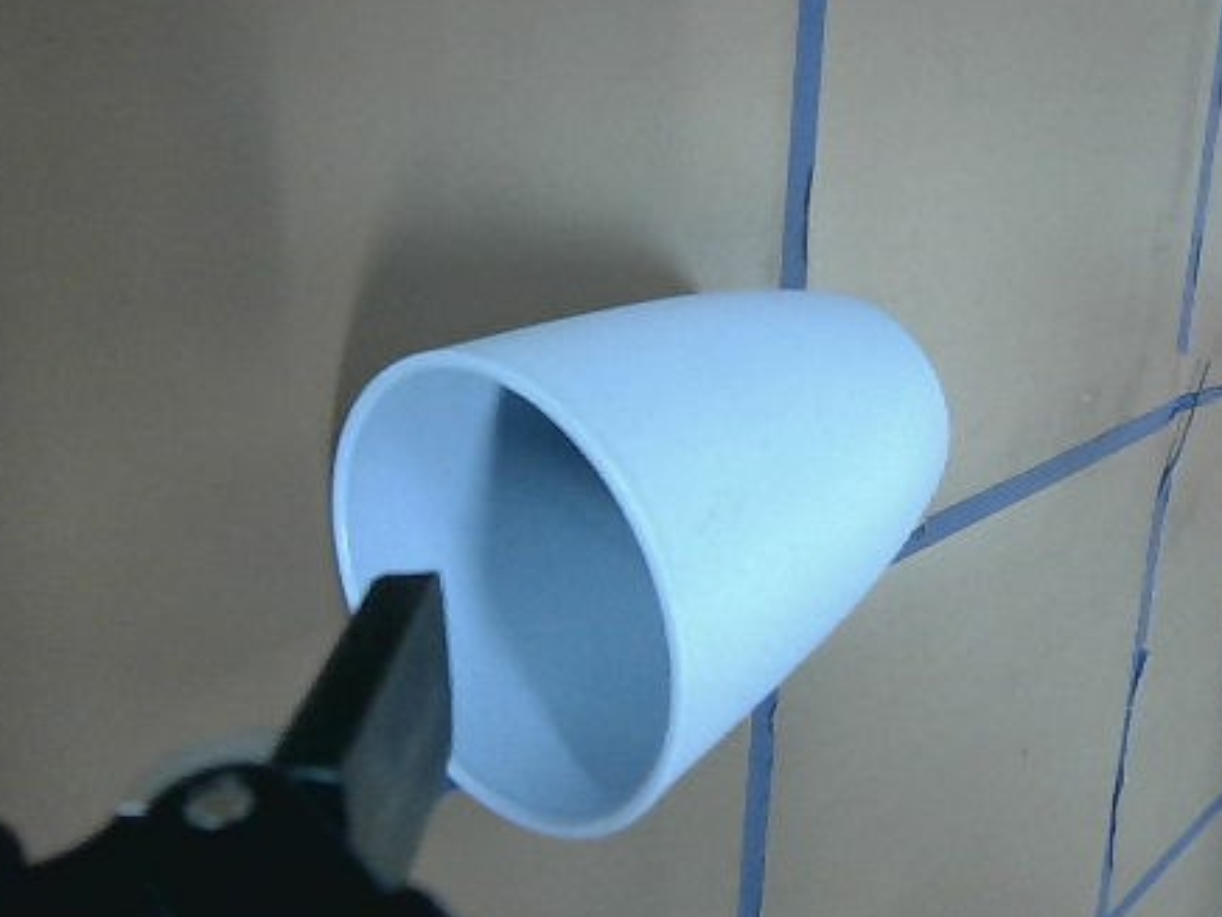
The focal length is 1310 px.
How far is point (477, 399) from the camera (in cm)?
23.6
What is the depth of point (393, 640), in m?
0.13
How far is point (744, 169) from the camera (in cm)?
30.0
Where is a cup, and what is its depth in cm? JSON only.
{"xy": [654, 494], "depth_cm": 19.2}
